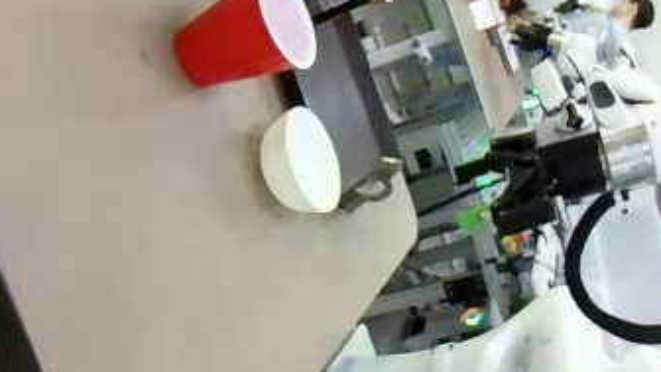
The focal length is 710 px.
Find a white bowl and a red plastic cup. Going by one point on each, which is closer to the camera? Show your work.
White bowl: pixel (300, 154), depth ≈ 76.0 cm
Red plastic cup: pixel (254, 32), depth ≈ 61.6 cm
Comparison: 61.6 < 76.0
Closer: red plastic cup
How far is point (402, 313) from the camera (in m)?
2.599
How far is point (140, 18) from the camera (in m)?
0.637
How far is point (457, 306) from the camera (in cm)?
250.0
